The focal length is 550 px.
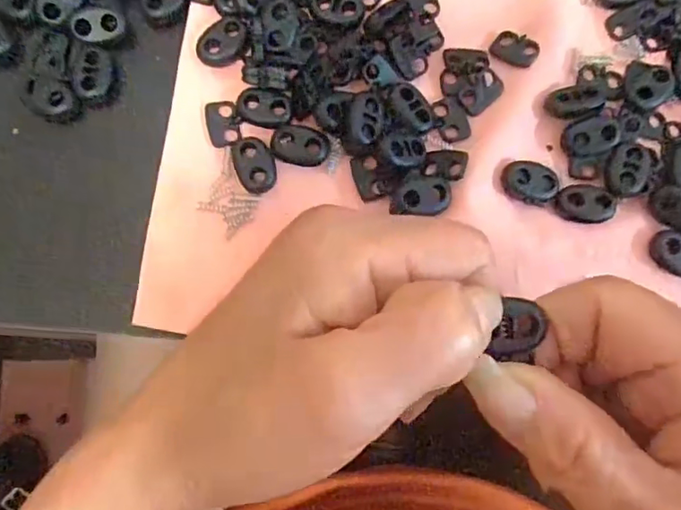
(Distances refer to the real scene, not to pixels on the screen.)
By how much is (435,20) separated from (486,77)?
32 millimetres

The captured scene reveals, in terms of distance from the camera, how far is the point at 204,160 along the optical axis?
0.685ft

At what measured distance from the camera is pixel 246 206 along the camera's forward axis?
0.208 meters

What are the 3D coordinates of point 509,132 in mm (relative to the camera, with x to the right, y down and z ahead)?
(66, -48, 214)

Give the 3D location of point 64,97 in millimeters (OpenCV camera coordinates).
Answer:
(-105, -60, 210)

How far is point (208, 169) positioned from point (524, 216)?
4.76 inches

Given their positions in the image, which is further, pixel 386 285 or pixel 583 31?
pixel 583 31

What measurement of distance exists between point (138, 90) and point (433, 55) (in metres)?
0.118

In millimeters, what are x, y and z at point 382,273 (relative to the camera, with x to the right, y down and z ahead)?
(10, 4, 134)

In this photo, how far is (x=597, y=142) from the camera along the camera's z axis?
0.212 m

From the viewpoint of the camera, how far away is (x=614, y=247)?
0.210m

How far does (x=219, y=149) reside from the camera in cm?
21.0

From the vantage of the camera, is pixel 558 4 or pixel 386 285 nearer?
pixel 386 285

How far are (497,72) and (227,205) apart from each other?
118mm

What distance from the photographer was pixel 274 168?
0.209 meters

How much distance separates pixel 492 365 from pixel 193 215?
12.0 centimetres

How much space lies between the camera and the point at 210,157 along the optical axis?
0.209 m

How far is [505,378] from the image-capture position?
0.467 ft

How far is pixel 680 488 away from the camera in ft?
0.418

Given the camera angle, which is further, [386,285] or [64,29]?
[64,29]

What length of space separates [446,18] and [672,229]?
0.120 meters
